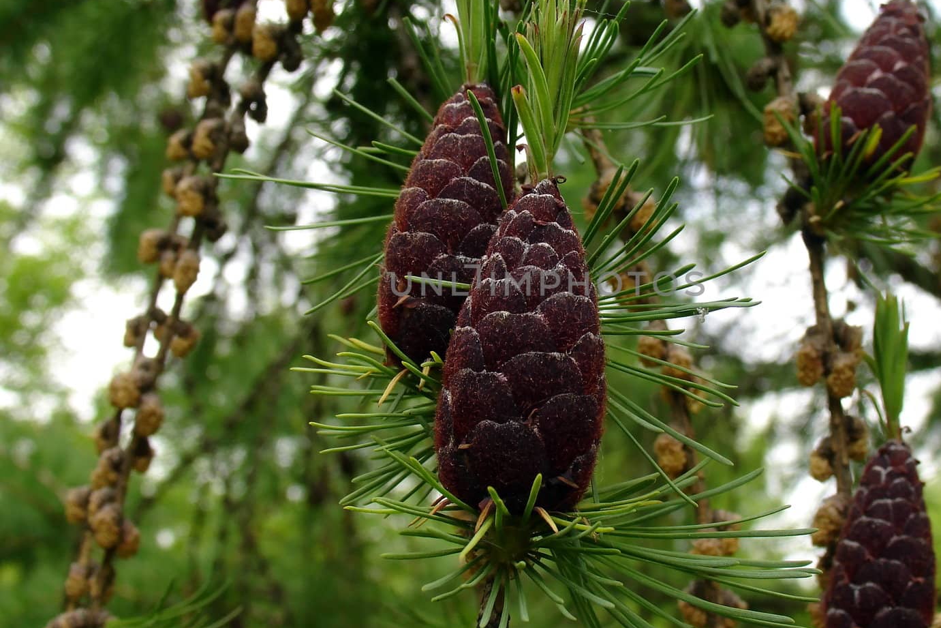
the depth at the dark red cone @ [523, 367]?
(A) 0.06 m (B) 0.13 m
(B)
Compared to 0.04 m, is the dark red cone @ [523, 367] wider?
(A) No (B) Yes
(A)
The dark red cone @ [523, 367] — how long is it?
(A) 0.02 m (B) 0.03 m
(B)
